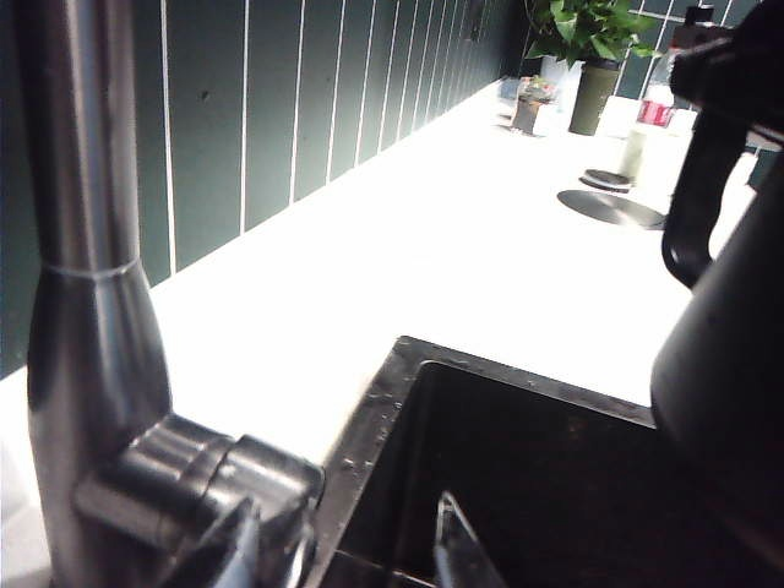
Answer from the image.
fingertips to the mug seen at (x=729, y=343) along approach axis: 43 mm
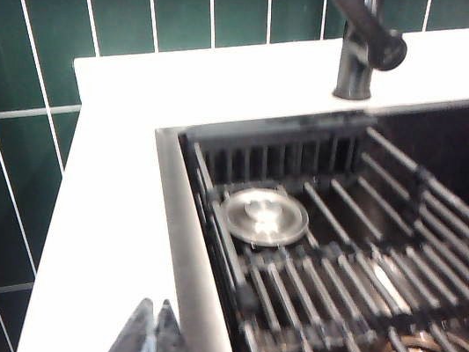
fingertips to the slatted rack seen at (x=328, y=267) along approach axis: 192 mm
